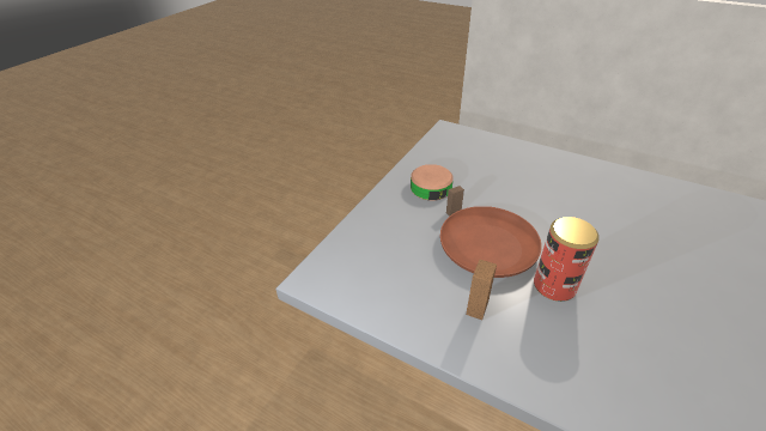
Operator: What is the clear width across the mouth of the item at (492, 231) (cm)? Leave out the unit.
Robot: 17
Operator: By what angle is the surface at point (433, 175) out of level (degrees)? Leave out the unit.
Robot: 0
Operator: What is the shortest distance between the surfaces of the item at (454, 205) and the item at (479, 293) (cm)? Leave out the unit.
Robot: 19
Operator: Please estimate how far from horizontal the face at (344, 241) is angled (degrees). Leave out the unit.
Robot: 0
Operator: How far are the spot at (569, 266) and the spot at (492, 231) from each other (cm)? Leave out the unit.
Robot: 19
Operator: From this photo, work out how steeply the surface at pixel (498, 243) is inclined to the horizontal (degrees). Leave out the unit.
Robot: 0
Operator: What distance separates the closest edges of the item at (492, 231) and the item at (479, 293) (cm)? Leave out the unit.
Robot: 3
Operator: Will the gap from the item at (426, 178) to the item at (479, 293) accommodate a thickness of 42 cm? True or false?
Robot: False.
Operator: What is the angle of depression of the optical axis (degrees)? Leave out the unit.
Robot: 41
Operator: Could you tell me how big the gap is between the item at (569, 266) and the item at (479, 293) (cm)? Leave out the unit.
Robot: 8
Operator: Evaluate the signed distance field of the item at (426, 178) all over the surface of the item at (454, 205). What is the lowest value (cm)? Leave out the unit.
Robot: 4
